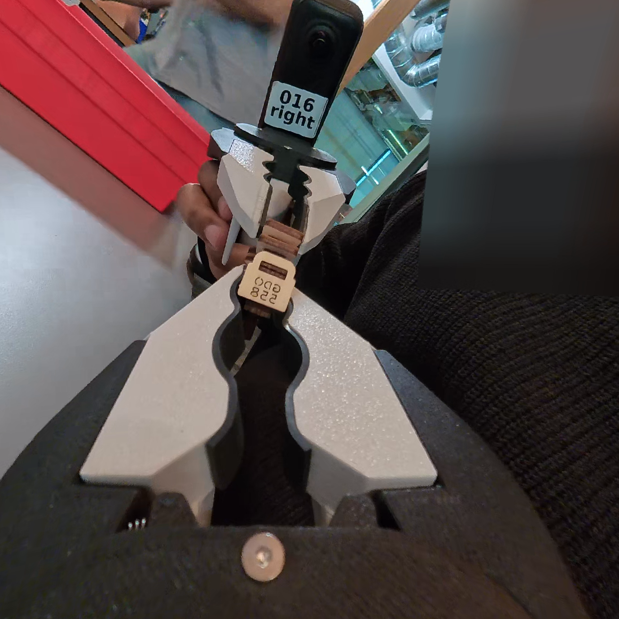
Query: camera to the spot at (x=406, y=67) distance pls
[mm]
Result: Around 3756 millimeters.
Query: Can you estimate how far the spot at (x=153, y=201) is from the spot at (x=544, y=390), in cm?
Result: roughly 42.6 centimeters
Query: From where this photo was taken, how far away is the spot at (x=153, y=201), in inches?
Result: About 16.8 inches.
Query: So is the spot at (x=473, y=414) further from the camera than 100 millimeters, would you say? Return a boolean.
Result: true
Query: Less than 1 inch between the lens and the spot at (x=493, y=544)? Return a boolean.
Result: false
